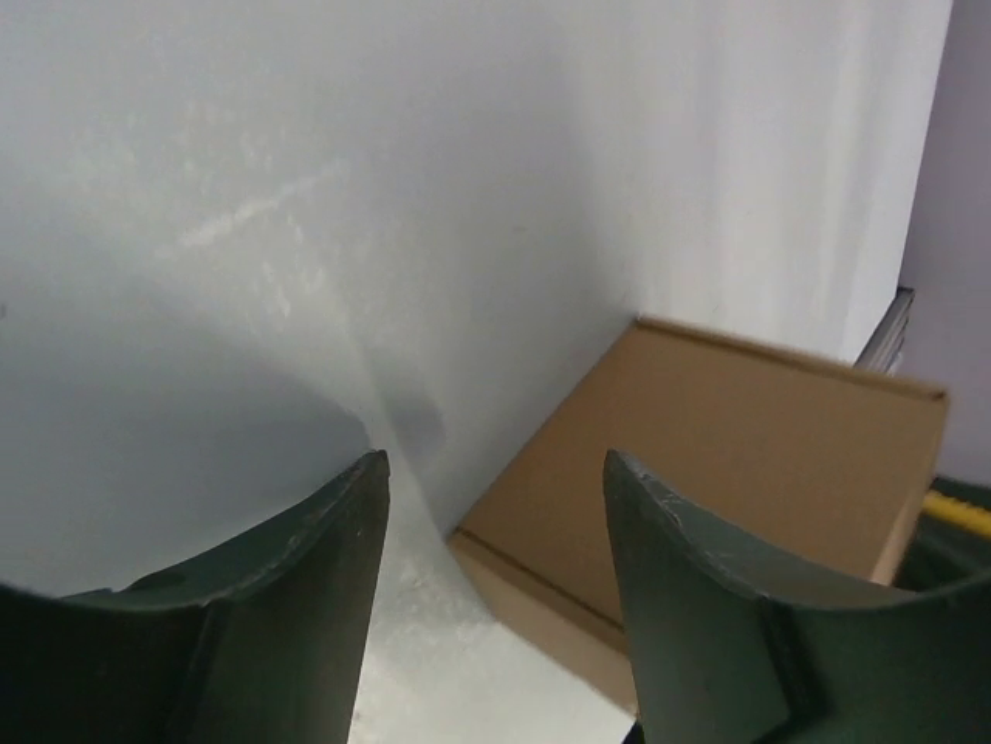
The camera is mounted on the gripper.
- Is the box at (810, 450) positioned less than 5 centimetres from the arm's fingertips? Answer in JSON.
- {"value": false}
